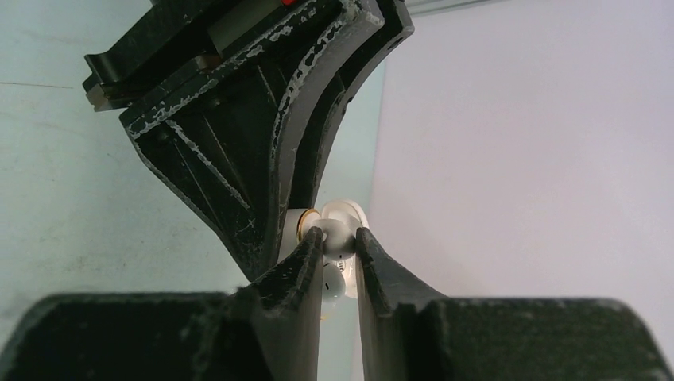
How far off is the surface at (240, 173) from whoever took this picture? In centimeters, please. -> Around 13.0 cm.
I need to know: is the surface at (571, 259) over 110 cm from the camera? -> no
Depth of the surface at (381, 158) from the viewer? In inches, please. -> 32.8 in.
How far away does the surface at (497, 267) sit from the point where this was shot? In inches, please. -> Close to 26.7 in.
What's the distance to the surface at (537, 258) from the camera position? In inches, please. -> Depth: 25.4 in.
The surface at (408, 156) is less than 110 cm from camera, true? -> yes
